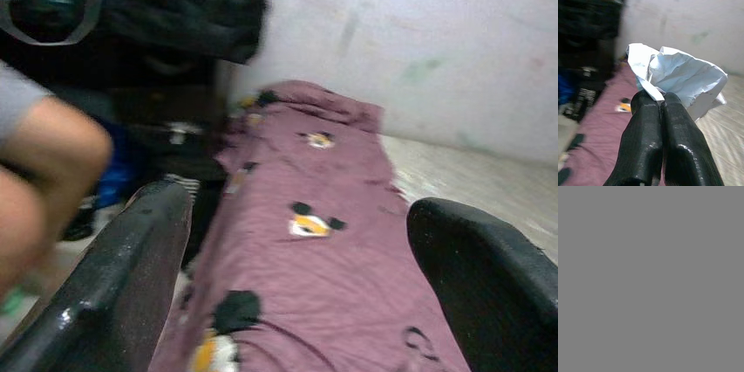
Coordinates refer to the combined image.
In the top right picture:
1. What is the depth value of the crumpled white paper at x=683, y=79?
About 113 millimeters.
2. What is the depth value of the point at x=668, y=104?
About 79 millimeters.
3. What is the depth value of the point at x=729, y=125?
About 758 millimeters.
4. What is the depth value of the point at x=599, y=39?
About 970 millimeters.
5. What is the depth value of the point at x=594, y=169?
About 450 millimeters.
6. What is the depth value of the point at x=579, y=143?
About 531 millimeters.
